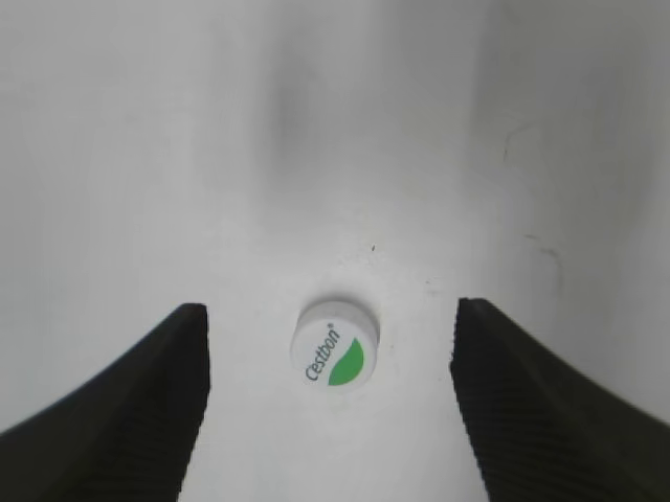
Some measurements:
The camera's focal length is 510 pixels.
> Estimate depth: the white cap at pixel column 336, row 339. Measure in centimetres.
18.5
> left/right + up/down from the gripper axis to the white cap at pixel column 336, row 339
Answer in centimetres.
right: 0.2, down: 3.8
